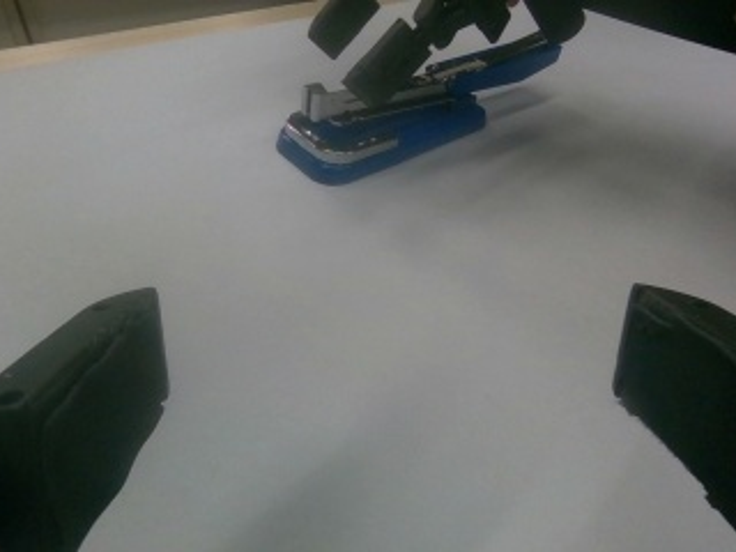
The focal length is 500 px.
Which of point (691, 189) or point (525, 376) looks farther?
point (691, 189)

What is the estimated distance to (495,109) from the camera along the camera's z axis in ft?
1.148

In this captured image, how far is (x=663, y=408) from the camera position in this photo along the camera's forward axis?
8.3 centimetres

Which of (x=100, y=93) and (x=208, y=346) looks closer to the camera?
(x=208, y=346)

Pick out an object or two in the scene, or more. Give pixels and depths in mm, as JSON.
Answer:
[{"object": "stapler", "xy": [382, 123], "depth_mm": 280}]

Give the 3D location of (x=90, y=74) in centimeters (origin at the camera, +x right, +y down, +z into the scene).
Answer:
(-18.9, -13.7, 32.8)

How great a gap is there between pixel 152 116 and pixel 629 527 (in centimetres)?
30.8

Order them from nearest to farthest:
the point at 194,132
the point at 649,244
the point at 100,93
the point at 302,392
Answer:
the point at 302,392
the point at 649,244
the point at 194,132
the point at 100,93

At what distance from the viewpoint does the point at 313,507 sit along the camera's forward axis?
5.67 inches

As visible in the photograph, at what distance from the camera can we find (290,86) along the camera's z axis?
34.4cm

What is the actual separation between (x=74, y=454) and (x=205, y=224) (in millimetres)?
178

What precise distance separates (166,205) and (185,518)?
150 mm

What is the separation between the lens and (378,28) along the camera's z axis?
1.480 ft

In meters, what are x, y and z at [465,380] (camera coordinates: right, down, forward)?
(0.035, 0.038, 0.183)

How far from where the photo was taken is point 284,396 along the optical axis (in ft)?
0.556

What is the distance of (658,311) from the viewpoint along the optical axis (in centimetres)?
8.3

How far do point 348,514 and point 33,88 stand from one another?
1.067ft

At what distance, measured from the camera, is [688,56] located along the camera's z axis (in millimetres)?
472
